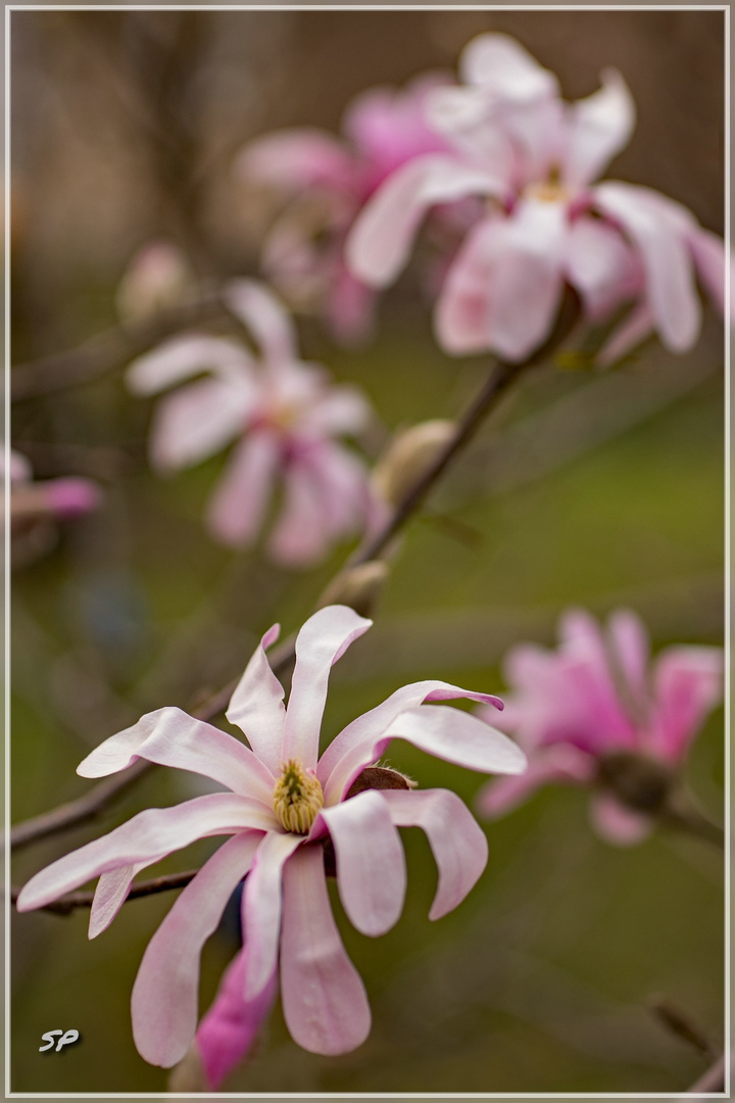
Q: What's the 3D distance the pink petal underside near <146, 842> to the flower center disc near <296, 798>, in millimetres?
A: Estimated: 31 millimetres.
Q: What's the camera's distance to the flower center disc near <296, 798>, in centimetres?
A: Roughly 28 centimetres from the viewpoint.
